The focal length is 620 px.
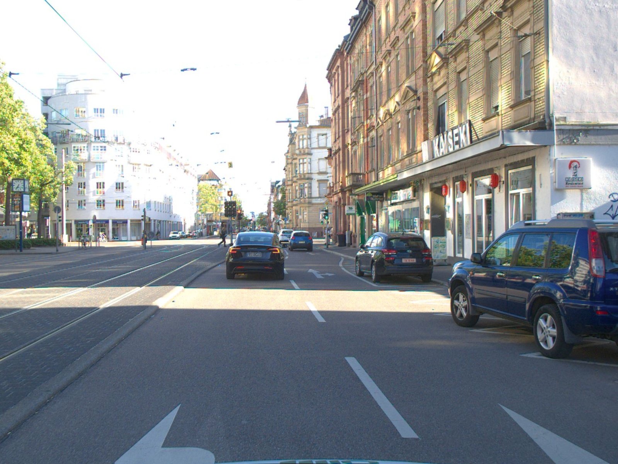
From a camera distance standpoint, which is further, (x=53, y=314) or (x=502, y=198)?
(x=502, y=198)

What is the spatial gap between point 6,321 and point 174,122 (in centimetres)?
3169

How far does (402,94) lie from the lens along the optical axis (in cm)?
3334

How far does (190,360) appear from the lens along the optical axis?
7414mm

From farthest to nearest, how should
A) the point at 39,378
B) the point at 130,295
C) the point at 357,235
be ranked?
the point at 357,235 > the point at 130,295 > the point at 39,378

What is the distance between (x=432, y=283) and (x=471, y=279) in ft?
27.7

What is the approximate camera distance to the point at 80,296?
1428 cm

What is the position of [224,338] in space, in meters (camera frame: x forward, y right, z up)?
(8.98, -1.22, -1.46)

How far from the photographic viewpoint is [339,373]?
22.7 ft

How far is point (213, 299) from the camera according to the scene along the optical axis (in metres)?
13.9

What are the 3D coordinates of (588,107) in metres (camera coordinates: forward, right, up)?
(17.10, 7.59, 3.22)

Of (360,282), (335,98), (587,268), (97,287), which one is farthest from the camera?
(335,98)

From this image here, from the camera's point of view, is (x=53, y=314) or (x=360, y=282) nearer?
(x=53, y=314)

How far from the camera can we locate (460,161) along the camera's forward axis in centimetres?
2126

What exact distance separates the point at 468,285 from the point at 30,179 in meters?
57.5

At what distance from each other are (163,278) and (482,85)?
12816 mm

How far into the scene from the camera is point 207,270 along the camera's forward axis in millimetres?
23351

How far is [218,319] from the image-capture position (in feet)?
36.0

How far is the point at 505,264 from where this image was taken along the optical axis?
31.9 feet

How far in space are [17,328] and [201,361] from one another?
395 cm

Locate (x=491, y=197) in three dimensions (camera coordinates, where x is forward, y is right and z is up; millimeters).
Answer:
(21367, 6222, 1133)

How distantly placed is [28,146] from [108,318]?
48508mm

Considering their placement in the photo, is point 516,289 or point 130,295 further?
point 130,295
